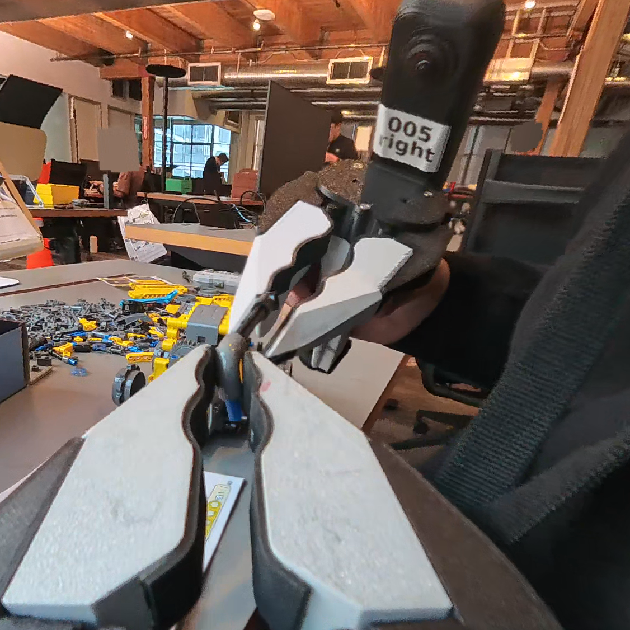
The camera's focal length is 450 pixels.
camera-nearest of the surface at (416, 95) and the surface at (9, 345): the surface at (416, 95)
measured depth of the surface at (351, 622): 5.8 cm
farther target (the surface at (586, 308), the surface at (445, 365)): the surface at (445, 365)
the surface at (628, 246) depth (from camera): 15.6 cm
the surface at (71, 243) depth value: 247.5 cm
